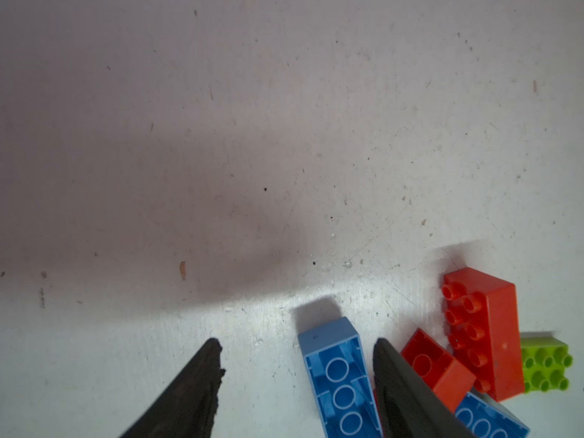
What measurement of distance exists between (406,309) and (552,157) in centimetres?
14.1

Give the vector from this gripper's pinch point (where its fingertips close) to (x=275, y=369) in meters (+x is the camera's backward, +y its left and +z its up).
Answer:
(-0.057, 0.011, -0.037)

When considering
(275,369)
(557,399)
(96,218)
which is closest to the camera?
(96,218)

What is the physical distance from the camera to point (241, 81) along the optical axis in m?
0.131

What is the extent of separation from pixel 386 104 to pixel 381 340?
4.72 inches

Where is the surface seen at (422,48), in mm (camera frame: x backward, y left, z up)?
(-143, -78, 95)

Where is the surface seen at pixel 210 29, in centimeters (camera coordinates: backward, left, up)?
(-12.6, 4.2, 9.2)

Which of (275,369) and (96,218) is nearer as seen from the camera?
(96,218)

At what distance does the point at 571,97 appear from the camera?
0.162 metres

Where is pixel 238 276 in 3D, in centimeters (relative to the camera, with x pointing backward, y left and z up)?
(-14.2, 3.1, -3.1)

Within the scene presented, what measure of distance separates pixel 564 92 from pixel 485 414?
0.675ft

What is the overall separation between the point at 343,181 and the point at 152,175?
0.104m

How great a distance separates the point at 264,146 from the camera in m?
0.136

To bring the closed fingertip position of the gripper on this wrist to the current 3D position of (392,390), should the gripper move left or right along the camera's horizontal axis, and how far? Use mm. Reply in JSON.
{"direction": "right", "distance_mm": 31}

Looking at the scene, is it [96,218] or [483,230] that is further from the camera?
[483,230]

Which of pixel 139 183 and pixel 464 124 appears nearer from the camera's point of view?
pixel 139 183

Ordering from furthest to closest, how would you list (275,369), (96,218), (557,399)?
(557,399) → (275,369) → (96,218)

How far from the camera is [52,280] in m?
0.128

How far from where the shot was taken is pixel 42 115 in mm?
120

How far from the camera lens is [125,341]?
0.137 meters

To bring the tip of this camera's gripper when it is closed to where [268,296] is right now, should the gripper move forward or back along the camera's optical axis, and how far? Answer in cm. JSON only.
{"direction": "forward", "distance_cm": 5.1}

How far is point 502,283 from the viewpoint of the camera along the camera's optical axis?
137 millimetres

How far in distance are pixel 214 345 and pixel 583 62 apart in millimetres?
276

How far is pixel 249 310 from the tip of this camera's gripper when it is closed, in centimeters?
5.6

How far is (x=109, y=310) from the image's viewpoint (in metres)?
0.134

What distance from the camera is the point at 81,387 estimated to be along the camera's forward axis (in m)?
0.136

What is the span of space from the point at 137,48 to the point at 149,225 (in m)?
0.083
